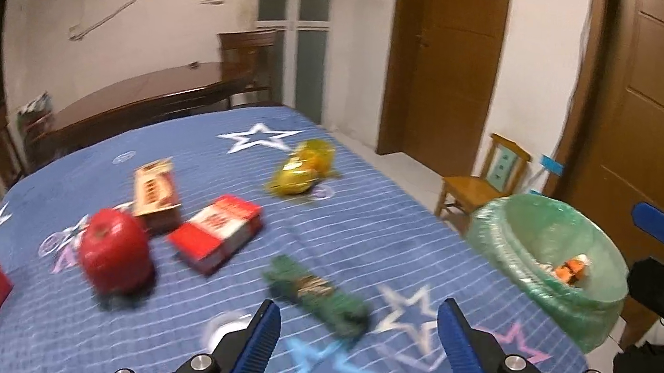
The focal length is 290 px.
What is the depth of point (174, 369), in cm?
15.4
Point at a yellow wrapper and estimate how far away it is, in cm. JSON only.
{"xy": [310, 162], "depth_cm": 34.2}
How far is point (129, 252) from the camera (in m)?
0.177
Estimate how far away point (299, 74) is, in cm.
208.4
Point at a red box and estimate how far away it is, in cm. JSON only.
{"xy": [206, 239], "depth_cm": 23.2}
